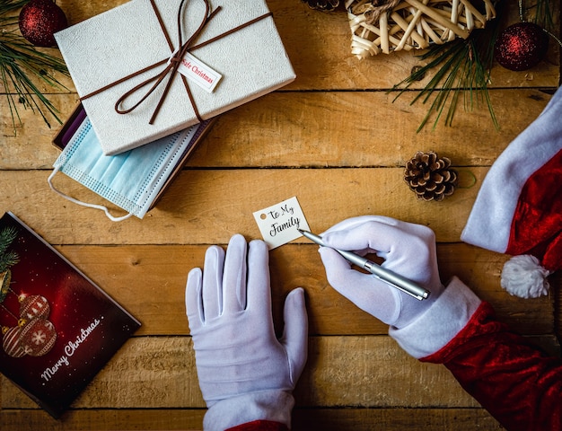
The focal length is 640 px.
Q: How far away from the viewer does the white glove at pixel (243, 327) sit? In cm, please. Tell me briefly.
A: The camera is separated from the white glove at pixel (243, 327) by 65.3 centimeters.
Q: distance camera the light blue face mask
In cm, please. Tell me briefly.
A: In camera coordinates, the light blue face mask has a depth of 62.0 centimeters.
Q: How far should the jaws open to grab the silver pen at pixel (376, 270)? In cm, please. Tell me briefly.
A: Edge to edge, the silver pen at pixel (376, 270) spans 1.1 centimeters.
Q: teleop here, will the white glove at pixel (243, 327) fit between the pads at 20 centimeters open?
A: yes
